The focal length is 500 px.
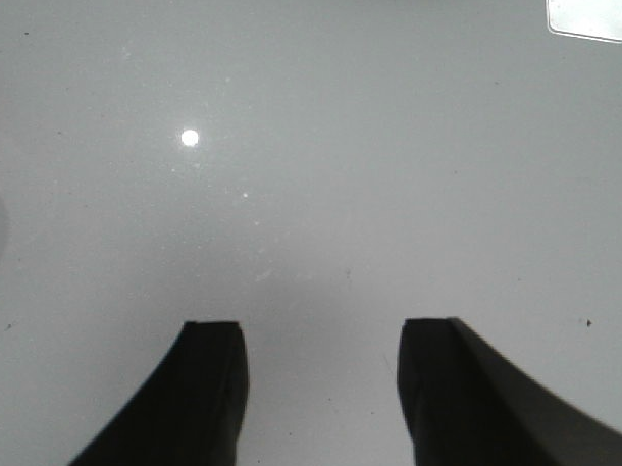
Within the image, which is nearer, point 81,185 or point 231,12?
point 81,185

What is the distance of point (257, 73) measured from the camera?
0.37 metres

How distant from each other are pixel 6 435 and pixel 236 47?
29.1cm

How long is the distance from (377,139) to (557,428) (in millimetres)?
299

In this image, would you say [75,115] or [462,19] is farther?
[462,19]

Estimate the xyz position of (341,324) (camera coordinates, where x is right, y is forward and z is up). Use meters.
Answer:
(0.018, 0.308, -0.056)

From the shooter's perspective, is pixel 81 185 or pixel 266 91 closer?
pixel 81 185

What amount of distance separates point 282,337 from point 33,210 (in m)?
0.18

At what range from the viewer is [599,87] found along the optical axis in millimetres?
382

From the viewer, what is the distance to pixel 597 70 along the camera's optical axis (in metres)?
0.39

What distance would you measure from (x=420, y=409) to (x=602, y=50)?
1.338 feet

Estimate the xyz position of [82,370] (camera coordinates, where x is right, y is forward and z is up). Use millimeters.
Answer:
(-131, 291, -78)

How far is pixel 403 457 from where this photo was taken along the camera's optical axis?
0.929 feet

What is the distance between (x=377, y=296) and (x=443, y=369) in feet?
0.73

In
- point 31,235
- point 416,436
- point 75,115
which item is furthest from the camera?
point 75,115

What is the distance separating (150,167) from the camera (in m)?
0.34

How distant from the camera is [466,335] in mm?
99

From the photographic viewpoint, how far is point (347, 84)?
1.218ft

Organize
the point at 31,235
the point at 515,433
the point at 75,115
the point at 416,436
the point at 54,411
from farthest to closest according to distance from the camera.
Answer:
the point at 75,115 → the point at 31,235 → the point at 54,411 → the point at 416,436 → the point at 515,433

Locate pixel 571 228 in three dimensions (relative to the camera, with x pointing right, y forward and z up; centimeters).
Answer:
(17.4, 33.8, 0.3)

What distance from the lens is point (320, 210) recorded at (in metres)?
0.33

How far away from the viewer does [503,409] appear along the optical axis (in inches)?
3.08
